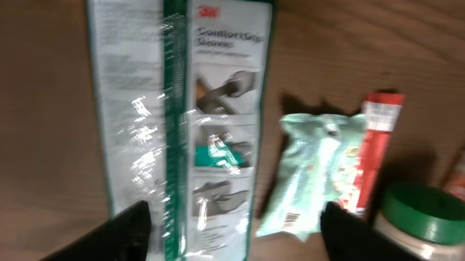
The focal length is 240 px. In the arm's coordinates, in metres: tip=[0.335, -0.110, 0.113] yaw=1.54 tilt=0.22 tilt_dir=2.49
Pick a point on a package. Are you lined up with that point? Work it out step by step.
Package: pixel (179, 49)
Going straight down, the gripper lands at: (217, 137)
Offset right in the picture ≈ -0.027 m
Offset up in the picture ≈ 0.068 m
Picture right, in the arm's axes = (cos(yaw), sin(yaw)) = (cos(1.54), sin(1.54)) = (0.031, 1.000)
Picture up, in the arm's axes = (-sin(yaw), cos(yaw)) = (-1.000, 0.031)
Move = offset right · picture right + offset up · picture up = -0.027 · (0.031, 1.000) + 0.068 · (-1.000, 0.031) = (-0.069, -0.025) m
Goal = tip + move = (0.335, -0.110) + (-0.069, -0.025) = (0.266, -0.135) m
Distance to move = √((-0.069)² + (-0.025)²) = 0.073 m
Lined up (within 0.02 m)? 0.073 ≥ 0.02, so no
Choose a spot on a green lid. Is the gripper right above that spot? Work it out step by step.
Green lid: pixel (425, 211)
Going straight down, the gripper lands at: (217, 137)
Offset right in the picture ≈ 0.174 m
Offset up in the picture ≈ -0.059 m
Picture right, in the arm's axes = (cos(yaw), sin(yaw)) = (cos(1.54), sin(1.54)) = (0.031, 1.000)
Picture up, in the arm's axes = (-sin(yaw), cos(yaw)) = (-1.000, 0.031)
Move = offset right · picture right + offset up · picture up = 0.174 · (0.031, 1.000) + (-0.059) · (-1.000, 0.031) = (0.064, 0.172) m
Goal = tip + move = (0.335, -0.110) + (0.064, 0.172) = (0.399, 0.062) m
Distance to move = √(0.064² + 0.172²) = 0.184 m
Lined up (within 0.02 m)? 0.184 ≥ 0.02, so no
